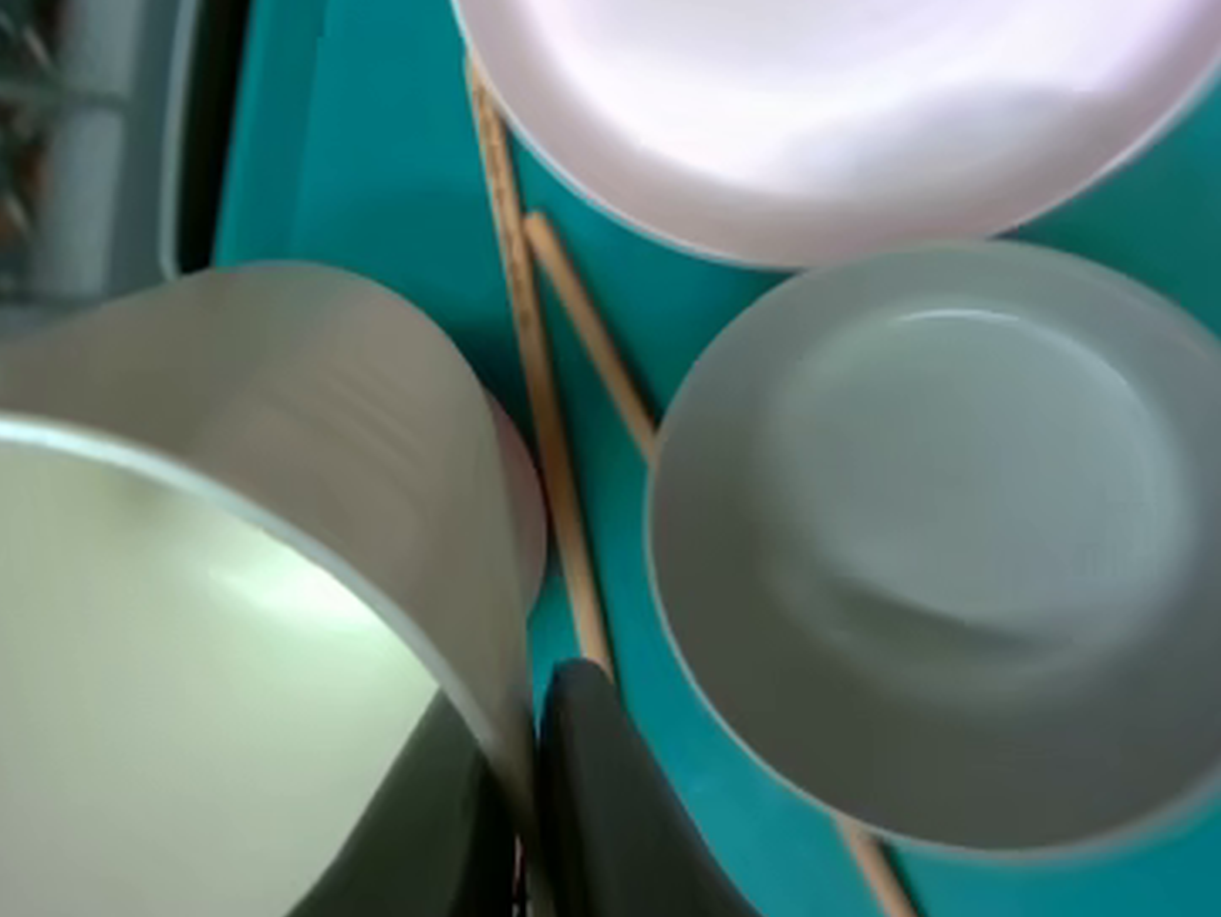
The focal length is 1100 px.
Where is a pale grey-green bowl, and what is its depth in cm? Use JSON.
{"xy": [986, 524], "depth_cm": 24.7}
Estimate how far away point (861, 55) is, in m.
0.250
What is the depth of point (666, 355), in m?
0.278
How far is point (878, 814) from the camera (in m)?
0.217
